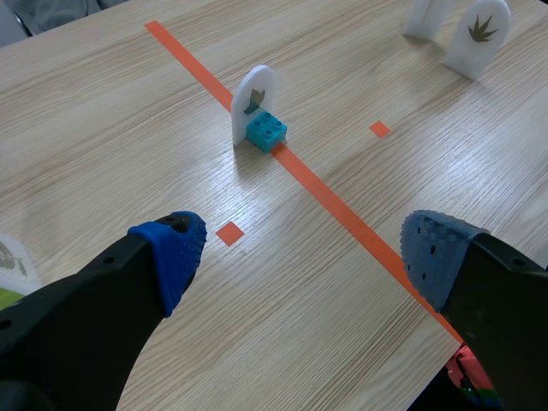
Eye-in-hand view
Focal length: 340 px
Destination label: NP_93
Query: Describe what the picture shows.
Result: Two black gripper fingers with blue pads reach over a light wooden table with an orange stripe, a teal toy brick and several upright white cards with rounded tops.
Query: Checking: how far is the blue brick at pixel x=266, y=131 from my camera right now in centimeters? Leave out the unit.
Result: 35.3
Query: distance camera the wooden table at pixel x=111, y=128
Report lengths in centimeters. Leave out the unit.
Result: 37.2
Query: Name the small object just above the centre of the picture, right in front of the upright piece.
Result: It is a teal-blue toy brick with studs on top.
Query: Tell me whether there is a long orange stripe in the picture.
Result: Yes, there is.
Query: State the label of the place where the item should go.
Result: The item should go to NP_93.
